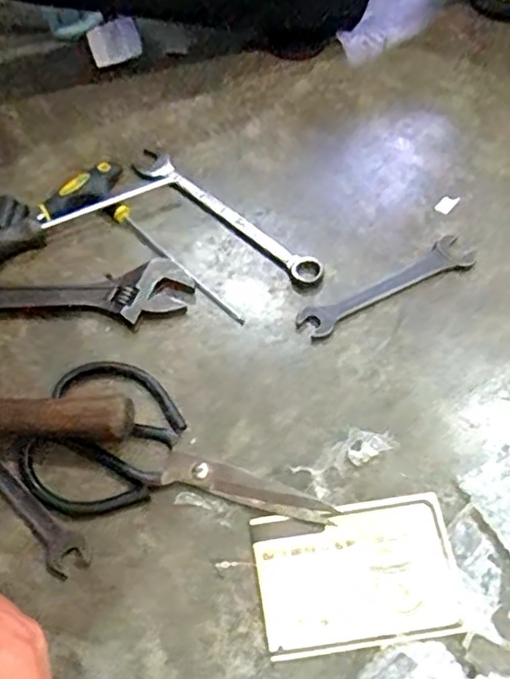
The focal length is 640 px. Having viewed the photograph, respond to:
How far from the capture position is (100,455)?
455mm

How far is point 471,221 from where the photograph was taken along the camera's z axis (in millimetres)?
576

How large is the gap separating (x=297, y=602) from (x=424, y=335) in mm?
233

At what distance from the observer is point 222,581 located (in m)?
0.415

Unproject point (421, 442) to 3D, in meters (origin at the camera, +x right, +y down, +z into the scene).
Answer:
(0.119, 0.076, 0.463)

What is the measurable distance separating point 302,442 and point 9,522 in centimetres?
21.7

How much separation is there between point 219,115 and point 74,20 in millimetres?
197

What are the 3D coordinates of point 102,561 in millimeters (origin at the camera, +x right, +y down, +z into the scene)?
(-104, 152, 422)

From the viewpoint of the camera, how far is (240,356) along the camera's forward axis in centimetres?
50.6

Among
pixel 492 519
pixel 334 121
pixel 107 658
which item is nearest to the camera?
pixel 107 658

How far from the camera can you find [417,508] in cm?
43.7

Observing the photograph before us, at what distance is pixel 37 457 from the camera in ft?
1.501

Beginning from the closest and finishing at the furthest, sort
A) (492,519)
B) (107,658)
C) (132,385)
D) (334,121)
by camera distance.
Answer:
(107,658) → (492,519) → (132,385) → (334,121)

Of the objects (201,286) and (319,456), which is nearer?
(319,456)

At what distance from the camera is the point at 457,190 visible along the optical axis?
597 mm

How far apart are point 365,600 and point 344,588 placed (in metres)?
0.015

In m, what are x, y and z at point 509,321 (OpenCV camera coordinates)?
(0.206, -0.012, 0.537)

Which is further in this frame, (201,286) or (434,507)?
(201,286)

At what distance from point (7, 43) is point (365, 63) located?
1.208 feet

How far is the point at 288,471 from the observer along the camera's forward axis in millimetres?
451

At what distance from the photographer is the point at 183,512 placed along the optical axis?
0.439 metres

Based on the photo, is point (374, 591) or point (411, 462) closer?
point (374, 591)

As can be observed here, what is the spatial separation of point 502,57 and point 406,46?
0.097 metres
